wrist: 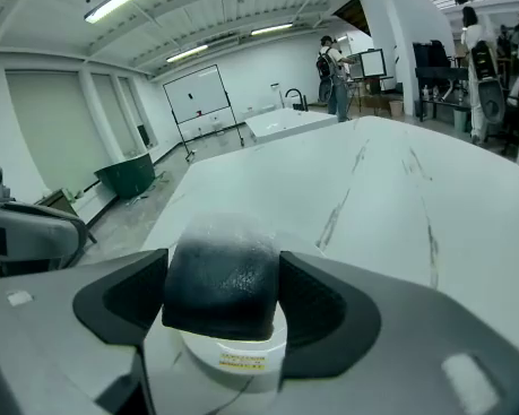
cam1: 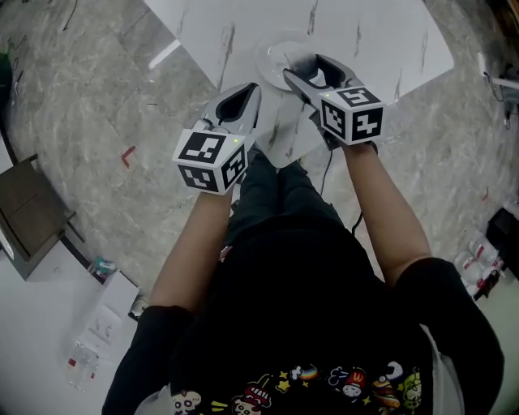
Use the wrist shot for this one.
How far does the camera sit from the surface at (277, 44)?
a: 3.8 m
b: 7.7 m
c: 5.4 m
a
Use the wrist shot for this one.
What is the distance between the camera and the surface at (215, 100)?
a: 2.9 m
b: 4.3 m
a
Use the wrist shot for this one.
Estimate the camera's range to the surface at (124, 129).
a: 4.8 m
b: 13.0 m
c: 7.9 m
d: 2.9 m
d
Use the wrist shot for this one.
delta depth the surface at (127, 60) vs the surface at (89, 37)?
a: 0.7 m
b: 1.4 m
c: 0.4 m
b
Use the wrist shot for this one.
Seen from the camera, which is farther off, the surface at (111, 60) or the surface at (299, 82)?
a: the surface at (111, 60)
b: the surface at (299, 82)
b
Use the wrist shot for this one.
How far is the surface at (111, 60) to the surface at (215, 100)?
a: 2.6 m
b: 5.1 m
a
